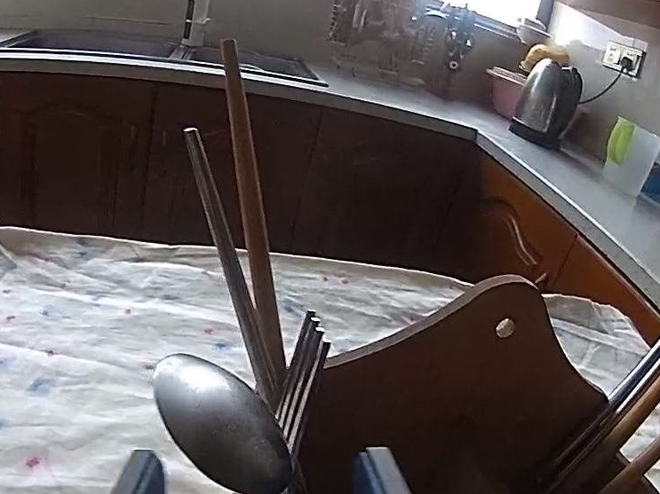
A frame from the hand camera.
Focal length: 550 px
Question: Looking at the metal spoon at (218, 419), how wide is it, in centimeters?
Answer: 1.9 centimeters

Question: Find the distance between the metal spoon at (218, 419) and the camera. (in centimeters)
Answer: 10.1 centimeters

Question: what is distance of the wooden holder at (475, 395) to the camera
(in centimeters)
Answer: 16.8 centimeters

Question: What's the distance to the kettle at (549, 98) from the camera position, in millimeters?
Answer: 1129 millimeters

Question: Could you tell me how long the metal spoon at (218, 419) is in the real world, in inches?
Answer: 1.4 inches

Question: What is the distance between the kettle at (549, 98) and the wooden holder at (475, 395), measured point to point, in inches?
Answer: 51.1 inches

